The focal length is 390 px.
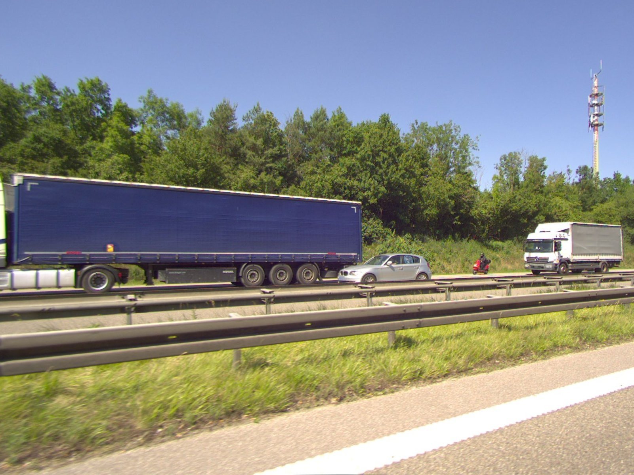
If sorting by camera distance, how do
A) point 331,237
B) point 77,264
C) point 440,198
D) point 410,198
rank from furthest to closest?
point 410,198 > point 440,198 > point 331,237 > point 77,264

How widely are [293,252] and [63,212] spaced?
28.4 ft

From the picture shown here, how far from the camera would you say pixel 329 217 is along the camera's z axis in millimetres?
18895

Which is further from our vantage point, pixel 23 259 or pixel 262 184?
pixel 262 184

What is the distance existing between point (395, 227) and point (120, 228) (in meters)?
28.8

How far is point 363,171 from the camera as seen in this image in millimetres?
36176

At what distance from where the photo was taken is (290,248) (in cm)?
1796

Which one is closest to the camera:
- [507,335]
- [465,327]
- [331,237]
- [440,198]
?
[507,335]

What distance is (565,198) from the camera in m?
58.6

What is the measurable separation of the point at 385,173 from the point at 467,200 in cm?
1191

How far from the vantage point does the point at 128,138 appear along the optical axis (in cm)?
3007

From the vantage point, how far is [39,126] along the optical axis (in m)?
30.0

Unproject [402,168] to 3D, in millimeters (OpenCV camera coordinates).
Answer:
(7749, -5992, 34603)

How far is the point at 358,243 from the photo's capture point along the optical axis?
19515 millimetres

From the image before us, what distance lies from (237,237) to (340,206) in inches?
212

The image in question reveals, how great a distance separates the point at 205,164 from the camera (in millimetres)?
28419

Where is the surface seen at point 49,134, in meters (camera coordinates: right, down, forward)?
(-18.97, -7.08, 29.33)

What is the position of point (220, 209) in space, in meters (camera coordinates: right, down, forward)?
(-3.97, -1.12, 16.61)

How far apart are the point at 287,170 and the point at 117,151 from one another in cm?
1680

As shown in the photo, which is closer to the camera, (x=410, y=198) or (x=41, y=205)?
(x=41, y=205)

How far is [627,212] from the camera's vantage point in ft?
184

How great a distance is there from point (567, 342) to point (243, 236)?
13.5m

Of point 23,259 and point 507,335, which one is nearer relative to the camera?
point 507,335
